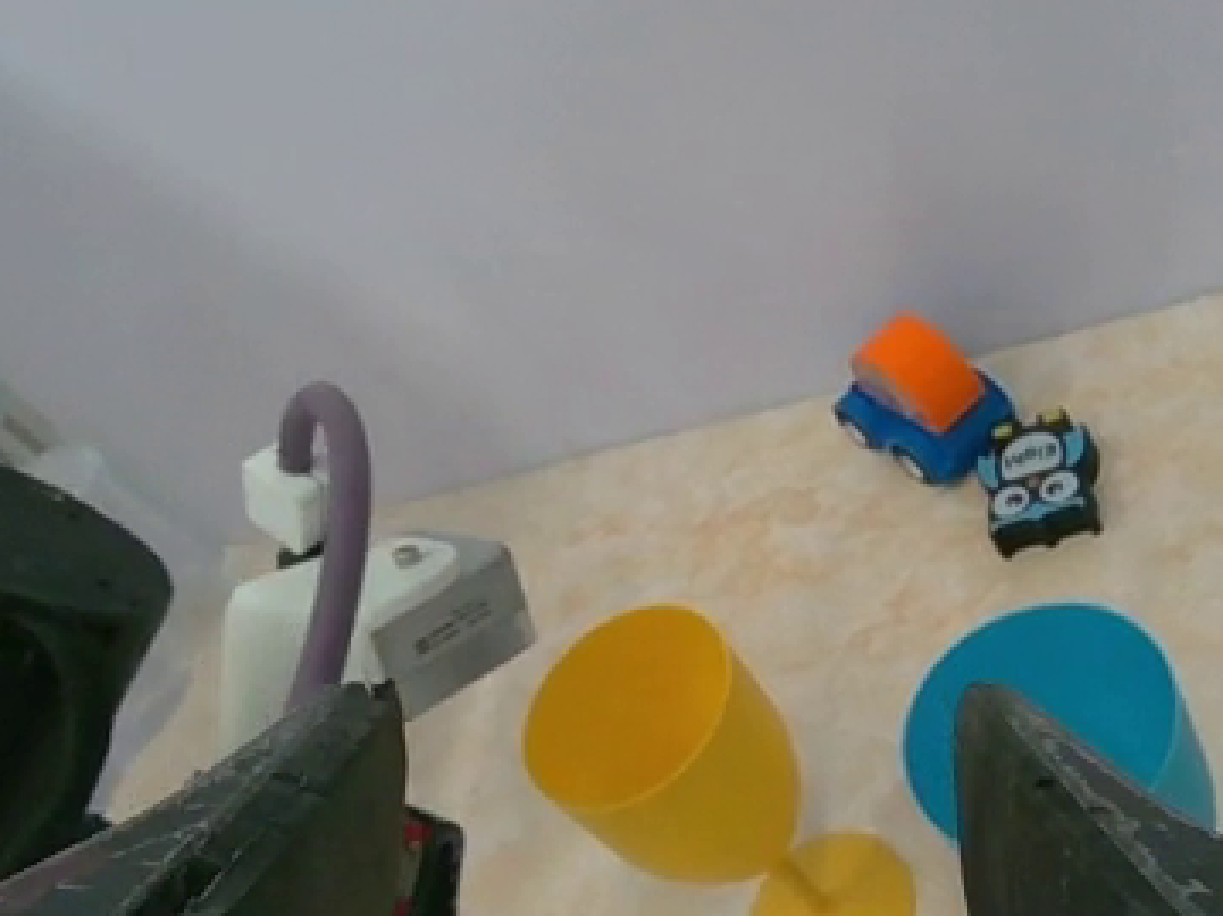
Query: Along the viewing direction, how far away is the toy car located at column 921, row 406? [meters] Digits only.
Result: 0.700
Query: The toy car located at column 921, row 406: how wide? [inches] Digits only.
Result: 3.1
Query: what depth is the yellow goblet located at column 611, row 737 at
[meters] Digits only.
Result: 0.537
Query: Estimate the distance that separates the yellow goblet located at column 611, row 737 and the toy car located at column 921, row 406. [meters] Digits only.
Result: 0.250
